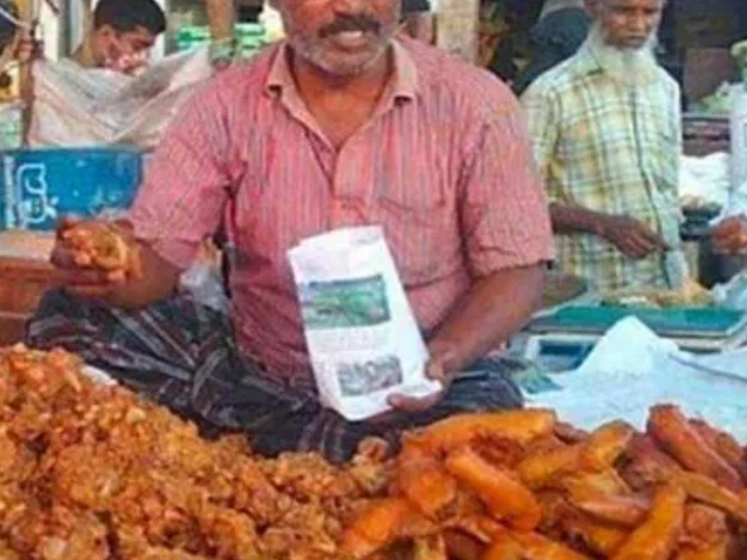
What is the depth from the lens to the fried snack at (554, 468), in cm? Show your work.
Edge pixels: (520, 477), (583, 447)
Real size parallel to the image plane ≈ 7.5 cm
Size in the image = √((583 − 520)² + (477 − 447)²) = 70 px
Focal length ≈ 1490 px
Depth = focal length × real size / size in the image = 1490 × 7.5 / 70 = 159.6 cm
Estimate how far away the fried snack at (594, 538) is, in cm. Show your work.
Edge pixels: (562, 518), (612, 554)
Real size parallel to the image plane ≈ 6.4 cm
Size in the image = √((612 − 562)² + (554 − 518)²) = 62 px
Depth = focal length × real size / size in the image = 1490 × 6.4 / 62 = 153.8 cm
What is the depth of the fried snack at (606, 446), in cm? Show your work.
Edge pixels: (622, 422), (585, 470)
Real size parallel to the image plane ≈ 6.7 cm
Size in the image = √((622 − 585)² + (470 − 422)²) = 61 px
Depth = focal length × real size / size in the image = 1490 × 6.7 / 61 = 163.7 cm
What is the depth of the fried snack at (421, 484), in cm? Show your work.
Edge pixels: (403, 465), (444, 509)
Real size parallel to the image plane ≈ 6.4 cm
Size in the image = √((444 − 403)² + (509 − 465)²) = 60 px
Depth = focal length × real size / size in the image = 1490 × 6.4 / 60 = 158.9 cm
